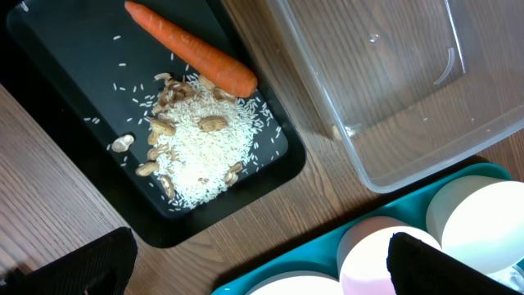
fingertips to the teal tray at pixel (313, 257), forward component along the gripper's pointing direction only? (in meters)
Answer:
about 0.170 m
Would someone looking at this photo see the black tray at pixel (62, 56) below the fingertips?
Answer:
nope
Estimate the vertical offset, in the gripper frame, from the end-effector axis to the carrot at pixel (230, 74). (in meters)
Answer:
up by 0.027 m
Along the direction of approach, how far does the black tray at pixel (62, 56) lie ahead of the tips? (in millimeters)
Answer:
about 188 mm
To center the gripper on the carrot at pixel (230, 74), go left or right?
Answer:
left
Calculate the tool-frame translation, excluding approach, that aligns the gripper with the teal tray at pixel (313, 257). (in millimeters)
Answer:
right by 65 mm; down by 199 mm
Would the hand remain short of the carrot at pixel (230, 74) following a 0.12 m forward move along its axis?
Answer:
yep
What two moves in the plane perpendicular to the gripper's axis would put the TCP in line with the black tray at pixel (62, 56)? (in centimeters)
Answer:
left by 18.7 cm; up by 4.1 cm
